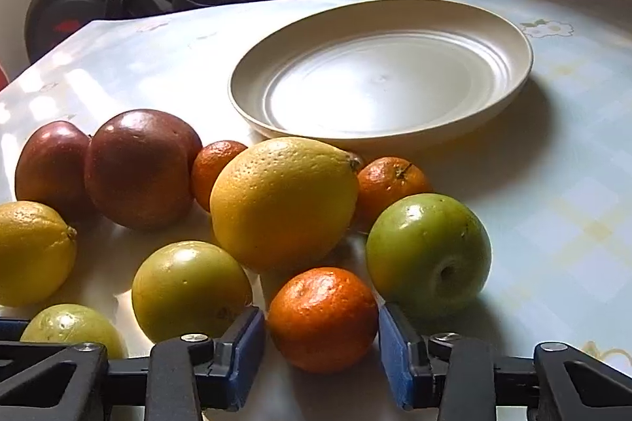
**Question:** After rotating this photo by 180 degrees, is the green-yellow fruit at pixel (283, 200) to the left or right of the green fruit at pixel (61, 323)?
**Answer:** left

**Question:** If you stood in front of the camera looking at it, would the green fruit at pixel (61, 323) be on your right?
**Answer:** yes

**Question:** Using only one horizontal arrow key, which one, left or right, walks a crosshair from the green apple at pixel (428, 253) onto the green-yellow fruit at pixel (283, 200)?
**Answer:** left

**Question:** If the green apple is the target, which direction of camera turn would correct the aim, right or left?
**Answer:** right

